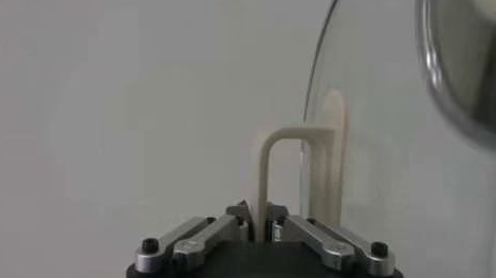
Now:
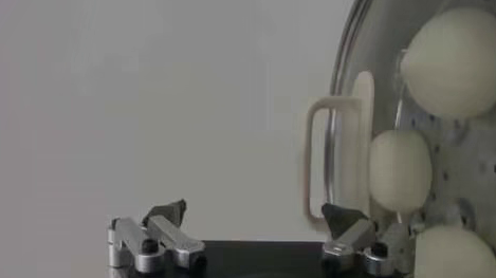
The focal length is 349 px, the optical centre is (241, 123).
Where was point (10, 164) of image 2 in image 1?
[64, 32]
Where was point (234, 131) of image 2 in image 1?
[298, 6]
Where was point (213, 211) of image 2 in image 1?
[269, 93]
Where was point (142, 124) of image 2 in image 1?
out of view
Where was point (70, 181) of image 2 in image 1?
[122, 52]
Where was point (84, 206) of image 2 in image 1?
[135, 80]
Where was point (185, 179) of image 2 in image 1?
[242, 56]
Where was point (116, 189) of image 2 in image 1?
[169, 64]
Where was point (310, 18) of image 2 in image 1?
out of view
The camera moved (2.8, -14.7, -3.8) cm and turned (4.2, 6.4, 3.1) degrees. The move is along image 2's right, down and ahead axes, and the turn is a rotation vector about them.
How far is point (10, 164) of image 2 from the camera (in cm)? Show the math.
Same point in image 1: (64, 32)
Lens distortion: small
With the camera's turn undone = (64, 32) rotated by (-4.2, -6.4, -3.1) degrees = (11, 65)
Disparity in y = 65 − 164 = -99 px
Pixels from centre = 65 − 123 = -58 px
Depth = (focal length × move down − pixels from centre × move ahead) ÷ disparity = (349 × (-14.7) − (-58) × (-3.8)) ÷ (-99) = (-5130.3 − 220.4) ÷ (-99) = -5350.7 ÷ (-99) = 54.0 cm
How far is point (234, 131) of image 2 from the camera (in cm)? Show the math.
Same point in image 1: (298, 6)
Lens distortion: small
With the camera's turn undone = (298, 6) rotated by (-4.2, -6.4, -3.1) degrees = (252, 33)
Disparity in y = 33 − 131 = -98 px
Pixels from centre = 33 − 123 = -90 px
Depth = (focal length × move down − pixels from centre × move ahead) ÷ disparity = (349 × (-14.7) − (-90) × (-3.8)) ÷ (-98) = (-5130.3 − 342) ÷ (-98) = -5472.3 ÷ (-98) = 55.8 cm
